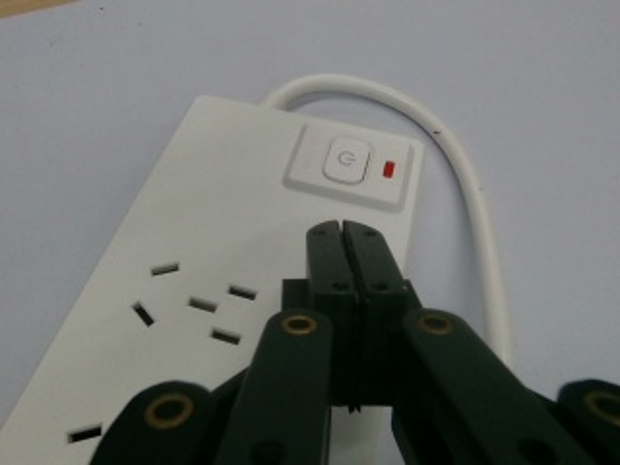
Q: Can you tell if the spot at x=516, y=64 is closer to the camera than the spot at x=260, y=134?
a: Yes
b: No
A: b
Q: How far away from the viewer does the spot at x=171, y=150 sit?
a: 14.1 centimetres
b: 21.9 centimetres
c: 9.1 centimetres
A: a
Q: What's the range from the camera to the spot at x=553, y=297?
a: 58.8 centimetres
b: 14.5 centimetres
c: 118.2 centimetres
d: 29.2 centimetres
A: b
Q: Which is nearer in depth, the spot at x=369, y=293 or the spot at x=76, y=407?
a: the spot at x=76, y=407
b: the spot at x=369, y=293
A: b
